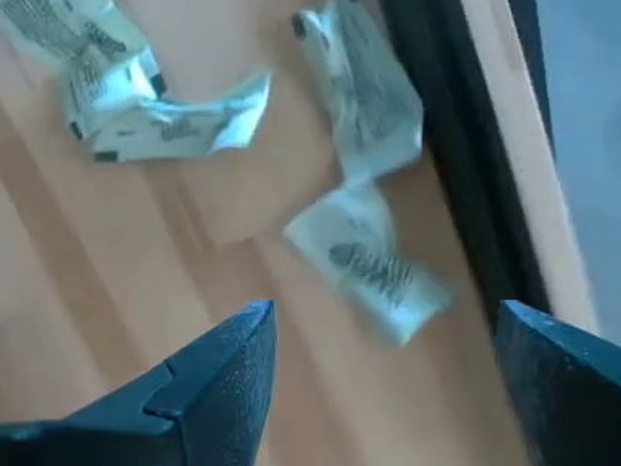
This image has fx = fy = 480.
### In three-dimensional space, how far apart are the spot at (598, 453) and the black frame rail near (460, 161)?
11.3cm

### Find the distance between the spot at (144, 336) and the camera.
17.6cm

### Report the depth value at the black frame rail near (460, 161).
16.4cm

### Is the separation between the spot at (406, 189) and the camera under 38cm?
Yes

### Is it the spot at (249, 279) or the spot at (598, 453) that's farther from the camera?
The spot at (249, 279)

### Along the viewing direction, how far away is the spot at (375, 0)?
16.1cm

